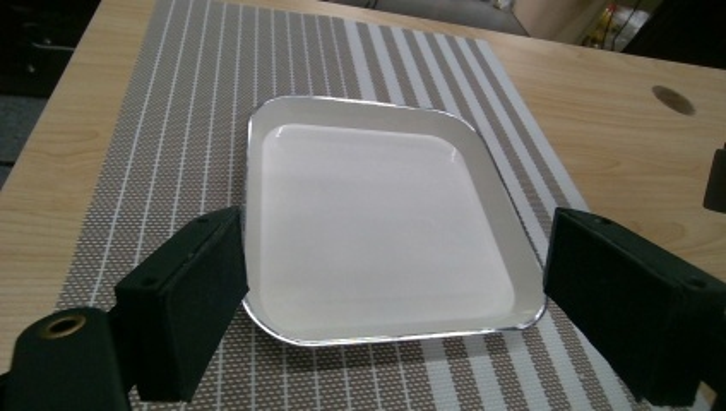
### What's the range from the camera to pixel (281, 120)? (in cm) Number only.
22.9

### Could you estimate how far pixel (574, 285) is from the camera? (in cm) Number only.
8.5

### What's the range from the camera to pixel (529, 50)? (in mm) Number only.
389

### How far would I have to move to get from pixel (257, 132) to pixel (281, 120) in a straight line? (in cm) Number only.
2.0

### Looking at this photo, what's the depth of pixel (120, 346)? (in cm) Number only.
6.3

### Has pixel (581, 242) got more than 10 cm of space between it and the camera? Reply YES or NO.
NO

